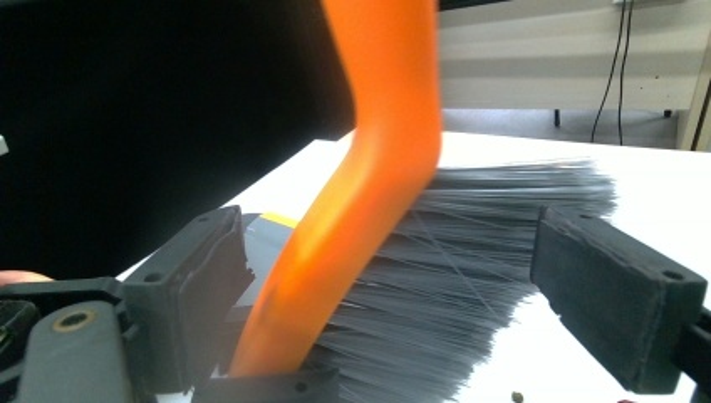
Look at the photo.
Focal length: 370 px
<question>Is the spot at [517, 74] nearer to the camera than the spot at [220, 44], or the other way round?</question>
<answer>The spot at [220, 44], by the look of it.</answer>
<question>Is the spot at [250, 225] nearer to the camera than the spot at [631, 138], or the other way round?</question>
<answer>The spot at [250, 225], by the look of it.</answer>
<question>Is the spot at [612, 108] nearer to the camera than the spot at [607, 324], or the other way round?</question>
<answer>The spot at [607, 324], by the look of it.</answer>
